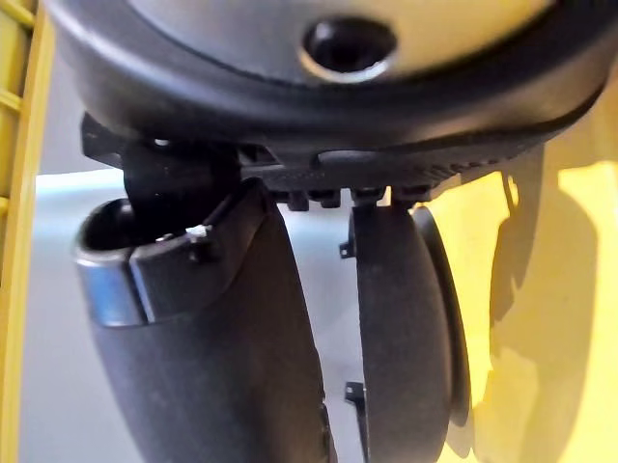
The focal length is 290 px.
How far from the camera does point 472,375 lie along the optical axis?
111mm

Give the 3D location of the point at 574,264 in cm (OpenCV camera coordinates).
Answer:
(6.8, 0.8, 7.6)

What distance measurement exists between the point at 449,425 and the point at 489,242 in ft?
0.26

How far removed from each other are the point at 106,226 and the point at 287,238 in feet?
0.14

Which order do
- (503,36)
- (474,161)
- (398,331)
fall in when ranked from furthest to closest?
1. (398,331)
2. (474,161)
3. (503,36)

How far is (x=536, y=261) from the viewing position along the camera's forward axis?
0.09 meters

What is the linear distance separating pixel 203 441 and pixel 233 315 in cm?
2.9

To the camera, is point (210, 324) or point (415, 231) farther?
point (415, 231)

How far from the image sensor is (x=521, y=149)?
6.4cm

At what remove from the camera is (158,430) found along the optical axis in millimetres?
62

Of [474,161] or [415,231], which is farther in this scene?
[415,231]

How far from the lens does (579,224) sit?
7.3 cm

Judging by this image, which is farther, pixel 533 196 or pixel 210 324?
pixel 533 196

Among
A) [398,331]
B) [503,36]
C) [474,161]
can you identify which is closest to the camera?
[503,36]

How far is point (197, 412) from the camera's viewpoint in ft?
0.20

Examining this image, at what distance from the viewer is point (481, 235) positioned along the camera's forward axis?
97mm

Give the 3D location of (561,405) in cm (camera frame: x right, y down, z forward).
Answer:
(7.1, 4.9, 8.2)

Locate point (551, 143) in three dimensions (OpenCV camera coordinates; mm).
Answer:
(62, -24, 76)

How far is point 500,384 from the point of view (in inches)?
4.12

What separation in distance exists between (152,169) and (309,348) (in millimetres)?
62

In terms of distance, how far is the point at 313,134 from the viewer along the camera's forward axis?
0.05m

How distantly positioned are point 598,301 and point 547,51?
2.43 inches

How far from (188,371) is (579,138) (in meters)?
0.10
